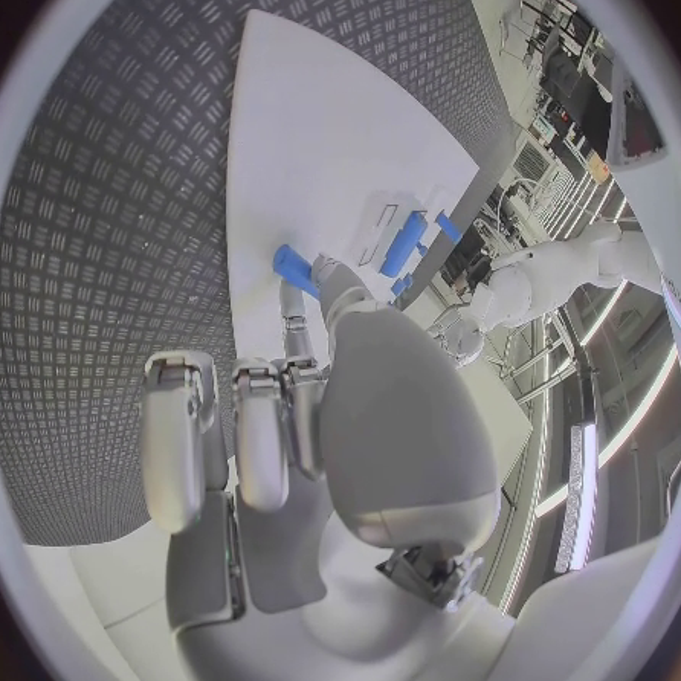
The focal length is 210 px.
What's the camera depth reading for the spot at pixel (358, 193)?
Options: 13.3cm | 24.5cm
-> 13.3cm
Is the spot at pixel (396, 179) or the spot at pixel (373, 109) the nearer one?
Options: the spot at pixel (373, 109) | the spot at pixel (396, 179)
-> the spot at pixel (373, 109)
How far is the spot at pixel (440, 121) from where the picture was taken?
Options: 5.6cm | 3.8cm | 12.7cm | 8.4cm
-> 12.7cm
Does the camera see the spot at pixel (350, 255) from a shorter distance than the spot at pixel (179, 202)?
Options: No | Yes
-> No
Looking at this photo, what's the depth of the spot at pixel (478, 147)?
Options: 10.7cm | 20.9cm
-> 20.9cm
Measure how far the spot at pixel (396, 179) and the spot at pixel (350, 255) are from each other.
Options: 2.7cm | 4.4cm | 1.7cm | 7.0cm
-> 7.0cm
Next, the distance between the spot at pixel (478, 147) and the spot at pixel (179, 202).
Options: 35.8cm | 51.2cm
-> 35.8cm
